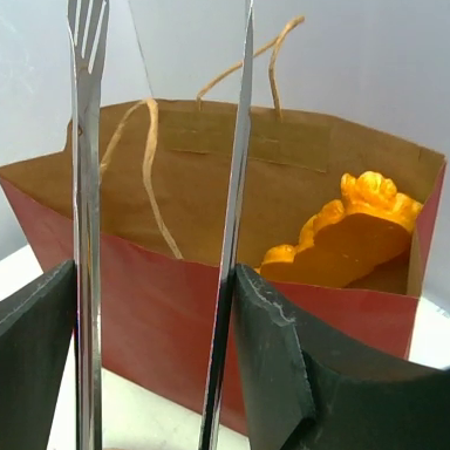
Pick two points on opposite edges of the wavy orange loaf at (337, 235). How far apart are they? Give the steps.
Real span ≈ 5.6 cm
Edge pixels: (317, 215), (371, 269)
Apparent span = sqrt((371 - 317)^2 + (269 - 215)^2) = 76 px
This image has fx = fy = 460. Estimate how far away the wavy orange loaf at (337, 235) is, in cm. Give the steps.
Distance = focal length * real span / apparent span = 460 * 5.6 / 76 = 33.9 cm
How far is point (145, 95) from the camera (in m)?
0.756
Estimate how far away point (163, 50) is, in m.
0.664
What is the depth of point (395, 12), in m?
0.362
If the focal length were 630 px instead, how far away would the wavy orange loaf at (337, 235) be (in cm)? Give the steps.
Distance = focal length * real span / apparent span = 630 * 5.6 / 76 = 46.4 cm
